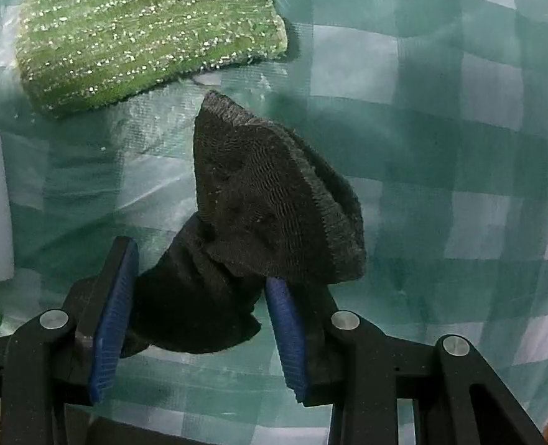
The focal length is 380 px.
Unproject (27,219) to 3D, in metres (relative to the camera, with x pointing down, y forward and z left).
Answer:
(0.002, 0.142, 0.106)

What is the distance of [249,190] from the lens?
0.089m

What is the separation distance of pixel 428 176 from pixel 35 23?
17.3 cm

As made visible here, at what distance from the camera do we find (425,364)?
7.9cm

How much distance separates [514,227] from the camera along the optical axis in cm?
16.1

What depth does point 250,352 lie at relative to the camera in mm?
160

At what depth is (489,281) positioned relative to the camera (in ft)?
0.540

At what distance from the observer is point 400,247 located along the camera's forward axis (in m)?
0.157

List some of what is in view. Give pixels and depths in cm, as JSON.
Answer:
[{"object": "dark sock", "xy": [265, 210], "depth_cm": 8.5}]

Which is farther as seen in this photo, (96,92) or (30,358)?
(96,92)

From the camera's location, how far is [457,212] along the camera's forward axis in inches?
6.15

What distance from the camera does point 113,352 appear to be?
81mm

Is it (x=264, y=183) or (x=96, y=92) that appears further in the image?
(x=96, y=92)

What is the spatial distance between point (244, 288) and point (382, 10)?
0.121 m

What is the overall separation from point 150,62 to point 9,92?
7.0 centimetres

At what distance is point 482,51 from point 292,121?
97 millimetres

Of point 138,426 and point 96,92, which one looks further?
point 138,426

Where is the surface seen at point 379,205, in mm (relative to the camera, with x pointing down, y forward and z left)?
(-6, 152, -43)
